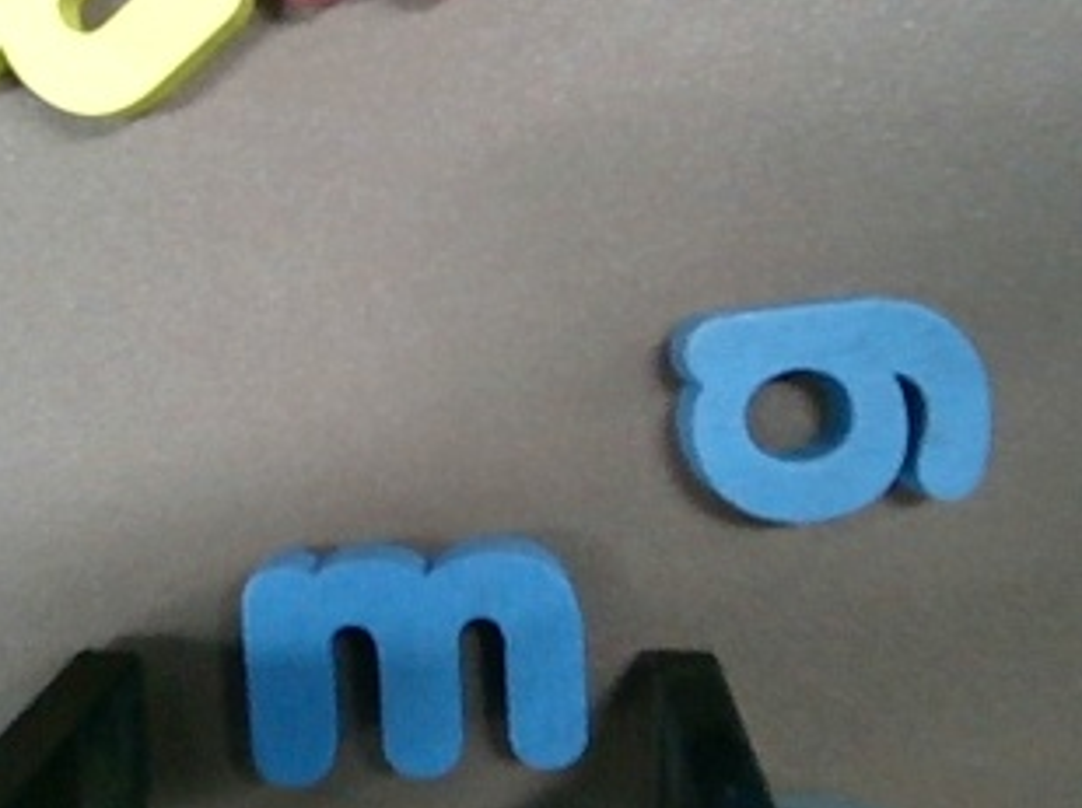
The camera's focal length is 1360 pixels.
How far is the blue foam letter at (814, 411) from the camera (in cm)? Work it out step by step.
Physical size ≈ 3.4 cm
Edges: (676, 425), (990, 395)
Size in the image = sqrt((990 - 676)^2 + (425 - 395)^2) = 315 px
Depth = focal length * physical size / size in the image = 1360 * 3.4 / 315 = 14.7 cm
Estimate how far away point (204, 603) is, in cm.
15.2
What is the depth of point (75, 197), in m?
0.152
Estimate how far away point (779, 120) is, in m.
0.155
